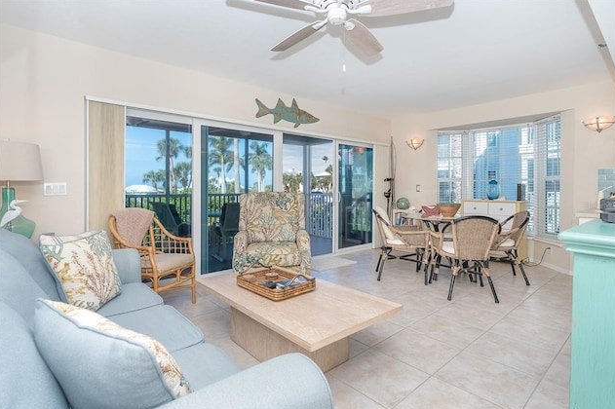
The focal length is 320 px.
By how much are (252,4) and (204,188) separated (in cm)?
228

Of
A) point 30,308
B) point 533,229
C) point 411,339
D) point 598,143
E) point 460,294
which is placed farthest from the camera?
point 533,229

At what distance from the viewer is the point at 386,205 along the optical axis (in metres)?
6.48

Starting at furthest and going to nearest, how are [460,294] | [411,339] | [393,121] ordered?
[393,121], [460,294], [411,339]

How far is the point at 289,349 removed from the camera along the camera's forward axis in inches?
77.8

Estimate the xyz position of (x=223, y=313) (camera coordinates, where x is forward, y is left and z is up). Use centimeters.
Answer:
(300, 78, -101)

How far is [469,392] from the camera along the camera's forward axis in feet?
5.91

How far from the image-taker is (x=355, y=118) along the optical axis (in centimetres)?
587

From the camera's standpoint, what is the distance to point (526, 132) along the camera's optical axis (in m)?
5.36

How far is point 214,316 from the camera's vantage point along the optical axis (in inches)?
115

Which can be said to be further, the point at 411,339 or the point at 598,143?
the point at 598,143

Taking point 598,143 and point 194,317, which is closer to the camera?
point 194,317

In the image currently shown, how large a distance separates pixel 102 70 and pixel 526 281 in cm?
522

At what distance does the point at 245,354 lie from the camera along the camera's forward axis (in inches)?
87.8

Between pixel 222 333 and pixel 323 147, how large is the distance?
367 centimetres

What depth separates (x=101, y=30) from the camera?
113 inches

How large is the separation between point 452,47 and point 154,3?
2700 mm

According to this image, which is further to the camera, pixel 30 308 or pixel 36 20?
pixel 36 20

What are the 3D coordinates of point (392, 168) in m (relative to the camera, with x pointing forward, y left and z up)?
(6.51, -1.71, 0.72)

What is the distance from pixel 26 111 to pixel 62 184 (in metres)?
0.69

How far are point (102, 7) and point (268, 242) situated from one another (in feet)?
8.66

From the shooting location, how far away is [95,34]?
9.70 ft

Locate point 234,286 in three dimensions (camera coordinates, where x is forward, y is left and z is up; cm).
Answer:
(242, 55, -62)
